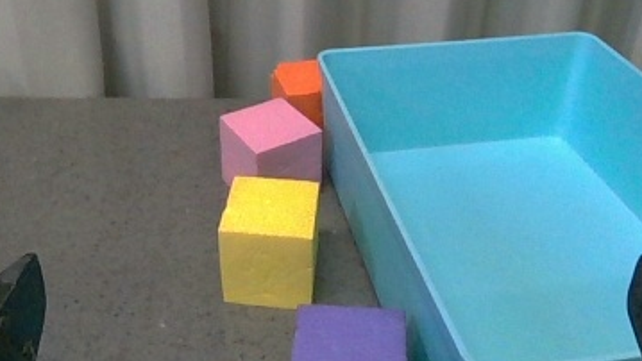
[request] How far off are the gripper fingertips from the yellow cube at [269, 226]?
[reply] Roughly 330 mm.
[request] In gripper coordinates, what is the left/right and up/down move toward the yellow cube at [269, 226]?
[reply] Left: 6 mm and down: 202 mm.
